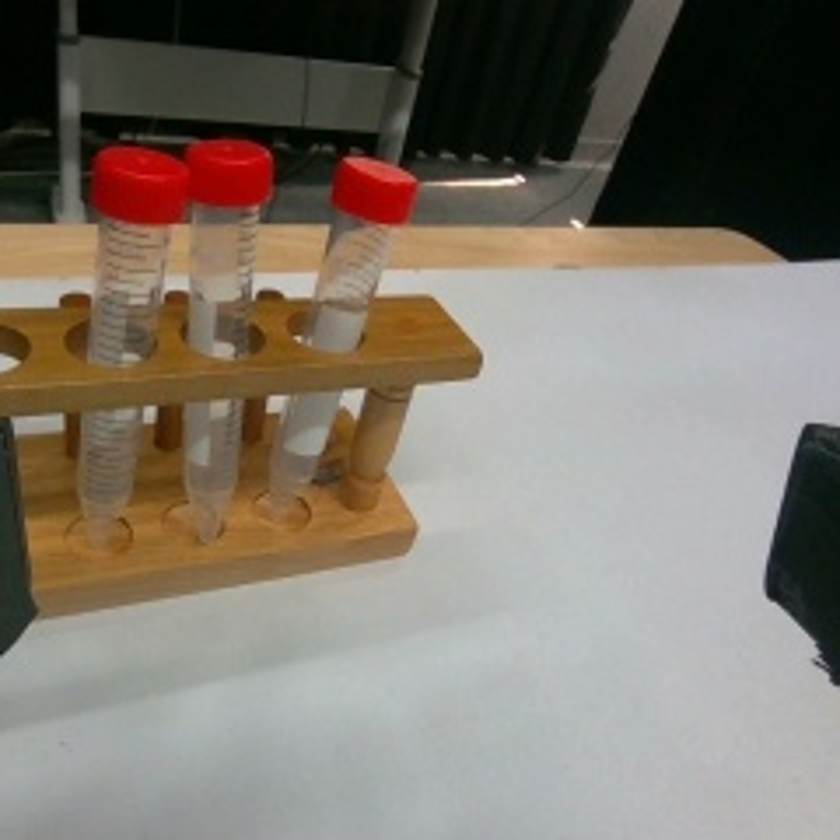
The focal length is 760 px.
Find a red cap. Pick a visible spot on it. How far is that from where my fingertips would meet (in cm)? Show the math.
Where the fingertips would meet: pixel (390, 471), depth ≈ 11.4 cm
Red cap: pixel (138, 173), depth ≈ 16.2 cm
Ahead = object depth - fingertip depth = 16.2 - 11.4 = 4.8 cm
Right of the fingertips ≈ -4.9 cm
Down from the fingertips ≈ -6.0 cm
Straight-line distance = sqrt(ahead^2 + right^2 + down^2) = sqrt(4.8^2 + (-4.9)^2 + (-6.0)^2) = 9.1 cm
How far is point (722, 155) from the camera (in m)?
1.370
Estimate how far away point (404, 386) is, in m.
0.231
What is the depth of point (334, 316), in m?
0.207
